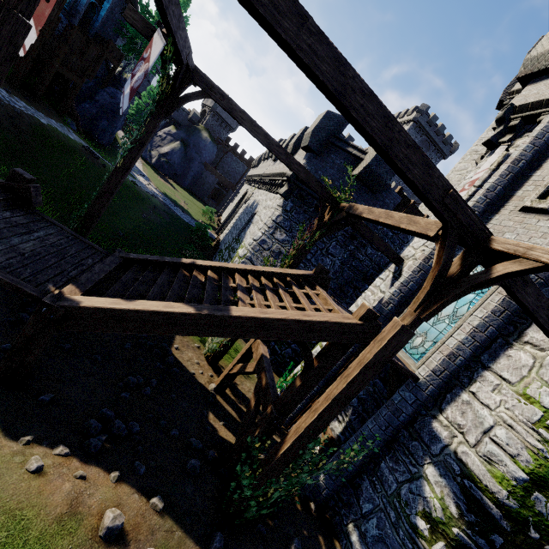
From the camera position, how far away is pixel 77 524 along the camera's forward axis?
138 inches

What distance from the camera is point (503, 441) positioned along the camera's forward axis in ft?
18.0

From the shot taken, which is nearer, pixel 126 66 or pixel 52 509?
pixel 52 509

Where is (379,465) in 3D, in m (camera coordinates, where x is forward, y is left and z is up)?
(7.09, -2.71, -4.93)

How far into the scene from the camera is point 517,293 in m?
4.62

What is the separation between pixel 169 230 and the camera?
20.7 metres

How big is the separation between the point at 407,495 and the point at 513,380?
3.47 metres

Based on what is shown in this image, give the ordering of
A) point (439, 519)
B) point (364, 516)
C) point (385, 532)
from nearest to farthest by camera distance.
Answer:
point (439, 519) → point (385, 532) → point (364, 516)

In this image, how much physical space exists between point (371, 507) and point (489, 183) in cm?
989

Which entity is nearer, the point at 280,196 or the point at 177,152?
the point at 280,196

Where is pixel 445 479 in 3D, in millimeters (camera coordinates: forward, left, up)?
(5848, -3646, -4377)

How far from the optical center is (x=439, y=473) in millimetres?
5992

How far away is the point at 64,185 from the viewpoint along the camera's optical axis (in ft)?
41.3

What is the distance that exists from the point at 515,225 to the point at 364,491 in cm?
837

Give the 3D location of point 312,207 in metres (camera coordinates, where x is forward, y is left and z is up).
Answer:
(13.93, -1.94, 3.42)

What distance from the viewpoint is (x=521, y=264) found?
3613 millimetres

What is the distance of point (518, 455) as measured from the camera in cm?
527

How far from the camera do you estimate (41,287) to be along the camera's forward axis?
492cm

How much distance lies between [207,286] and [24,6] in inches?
199

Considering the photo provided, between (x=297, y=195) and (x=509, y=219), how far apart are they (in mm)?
8896

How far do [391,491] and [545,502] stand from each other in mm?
2828

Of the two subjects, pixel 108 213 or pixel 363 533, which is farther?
pixel 108 213

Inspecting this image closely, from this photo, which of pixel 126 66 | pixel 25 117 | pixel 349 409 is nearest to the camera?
pixel 349 409
